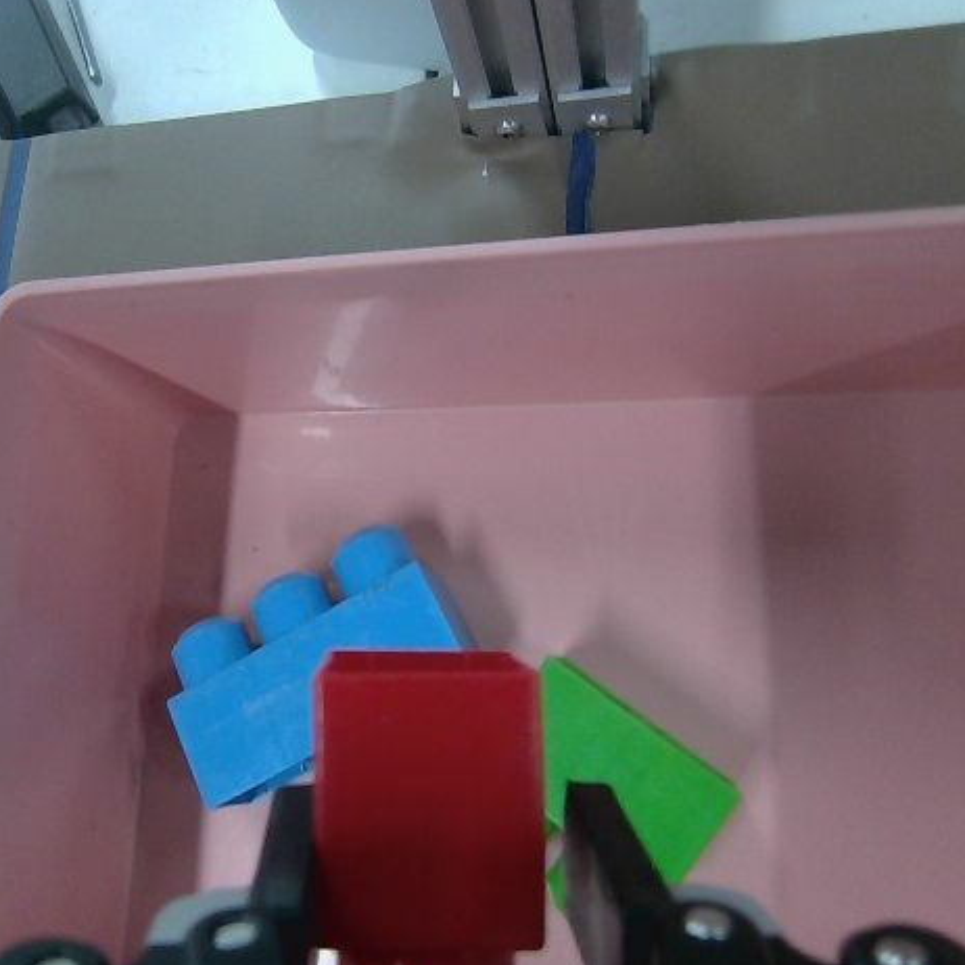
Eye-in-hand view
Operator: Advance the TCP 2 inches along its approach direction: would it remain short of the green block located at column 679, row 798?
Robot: yep
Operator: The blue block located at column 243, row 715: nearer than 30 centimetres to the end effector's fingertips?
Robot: yep
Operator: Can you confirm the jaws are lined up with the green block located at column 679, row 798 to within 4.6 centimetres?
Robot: nope
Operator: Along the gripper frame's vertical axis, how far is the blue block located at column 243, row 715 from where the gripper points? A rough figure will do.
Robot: 3 centimetres down
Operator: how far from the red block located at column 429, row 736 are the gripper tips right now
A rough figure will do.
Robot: 3 centimetres
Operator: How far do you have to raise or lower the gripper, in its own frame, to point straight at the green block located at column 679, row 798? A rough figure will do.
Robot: 4 centimetres down
